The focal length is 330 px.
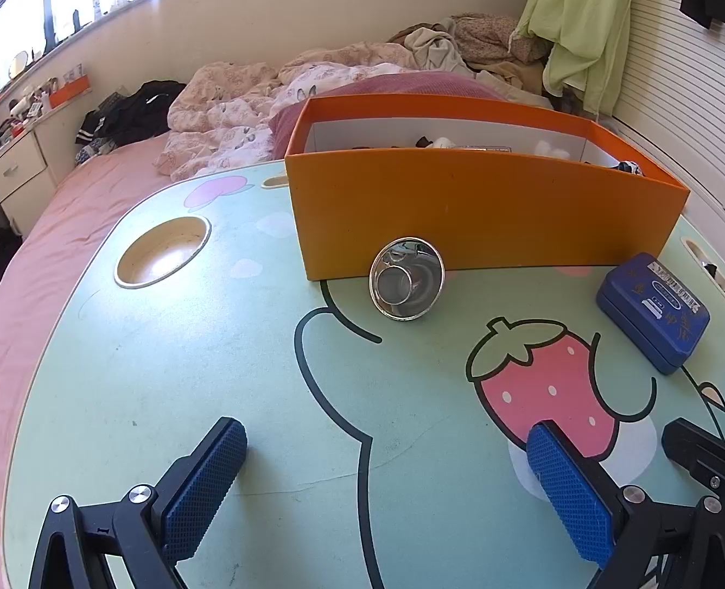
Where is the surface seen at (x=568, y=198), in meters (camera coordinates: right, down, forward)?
(0.099, -0.049, 0.136)

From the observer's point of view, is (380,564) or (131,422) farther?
(131,422)

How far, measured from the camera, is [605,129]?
199 mm

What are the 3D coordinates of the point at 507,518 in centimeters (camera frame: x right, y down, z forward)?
(4.7, 7.3, 8.4)

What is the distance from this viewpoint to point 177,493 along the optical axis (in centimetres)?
6.2

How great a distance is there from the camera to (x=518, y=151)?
0.24 m

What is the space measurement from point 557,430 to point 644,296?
10.1 centimetres

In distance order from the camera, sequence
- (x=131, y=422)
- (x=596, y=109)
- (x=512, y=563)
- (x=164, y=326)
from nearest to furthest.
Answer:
1. (x=512, y=563)
2. (x=131, y=422)
3. (x=164, y=326)
4. (x=596, y=109)

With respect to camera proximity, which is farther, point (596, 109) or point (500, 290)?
point (596, 109)

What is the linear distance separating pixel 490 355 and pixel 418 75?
0.37 meters

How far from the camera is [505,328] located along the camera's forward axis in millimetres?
142

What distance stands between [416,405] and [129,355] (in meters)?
0.14

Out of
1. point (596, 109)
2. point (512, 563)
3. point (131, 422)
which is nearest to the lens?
point (512, 563)

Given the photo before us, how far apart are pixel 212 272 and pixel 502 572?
198 millimetres

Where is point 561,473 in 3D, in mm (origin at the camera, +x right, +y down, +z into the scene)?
(56, 50, 73)

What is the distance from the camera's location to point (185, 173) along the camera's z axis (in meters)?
0.58

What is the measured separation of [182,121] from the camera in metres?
0.73

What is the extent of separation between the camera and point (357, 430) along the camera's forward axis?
0.11 m

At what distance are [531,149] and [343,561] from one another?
0.976 ft

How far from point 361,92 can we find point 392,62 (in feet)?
2.51

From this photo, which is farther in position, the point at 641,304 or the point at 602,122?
the point at 602,122

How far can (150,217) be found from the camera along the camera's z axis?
24.3 centimetres

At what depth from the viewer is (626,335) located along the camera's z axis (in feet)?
0.44
